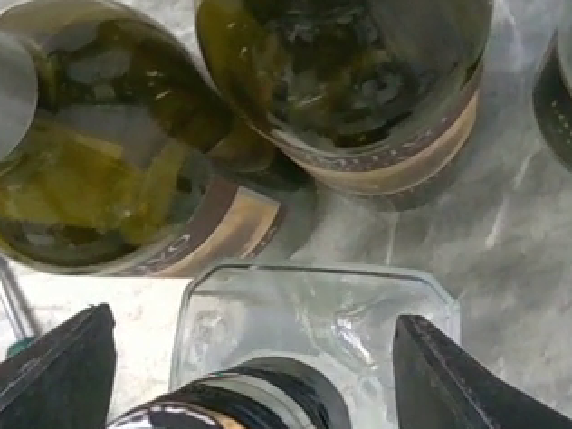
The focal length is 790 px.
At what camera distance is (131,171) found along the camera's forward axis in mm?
188

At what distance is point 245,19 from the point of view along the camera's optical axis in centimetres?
17.1

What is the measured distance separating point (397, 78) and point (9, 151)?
85 mm

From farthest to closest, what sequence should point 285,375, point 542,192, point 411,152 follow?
point 542,192 → point 411,152 → point 285,375

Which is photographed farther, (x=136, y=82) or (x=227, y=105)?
(x=227, y=105)

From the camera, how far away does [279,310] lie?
17.7 centimetres

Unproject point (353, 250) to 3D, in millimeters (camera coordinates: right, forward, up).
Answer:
(32, 370, -17)

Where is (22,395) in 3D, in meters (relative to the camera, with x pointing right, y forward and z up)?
(-0.033, 0.098, -0.023)

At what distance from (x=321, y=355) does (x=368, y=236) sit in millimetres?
199

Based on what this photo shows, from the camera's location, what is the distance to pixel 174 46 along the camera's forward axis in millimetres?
202

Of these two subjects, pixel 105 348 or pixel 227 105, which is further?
pixel 227 105

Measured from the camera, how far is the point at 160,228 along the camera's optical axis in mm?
202

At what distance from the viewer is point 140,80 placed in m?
0.19

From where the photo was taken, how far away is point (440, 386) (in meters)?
0.10

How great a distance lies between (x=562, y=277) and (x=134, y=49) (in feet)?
0.77

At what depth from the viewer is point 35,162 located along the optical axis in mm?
172

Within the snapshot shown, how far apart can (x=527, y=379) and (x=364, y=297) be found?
0.671 ft

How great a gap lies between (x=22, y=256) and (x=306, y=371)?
0.09 m

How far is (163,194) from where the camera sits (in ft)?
0.65

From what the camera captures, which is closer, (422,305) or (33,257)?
(422,305)

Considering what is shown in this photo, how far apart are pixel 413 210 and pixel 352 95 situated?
194 mm

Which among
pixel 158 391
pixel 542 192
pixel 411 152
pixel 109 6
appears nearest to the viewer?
pixel 109 6

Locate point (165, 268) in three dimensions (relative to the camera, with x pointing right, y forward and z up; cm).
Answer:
(-3.6, 23.1, -1.6)
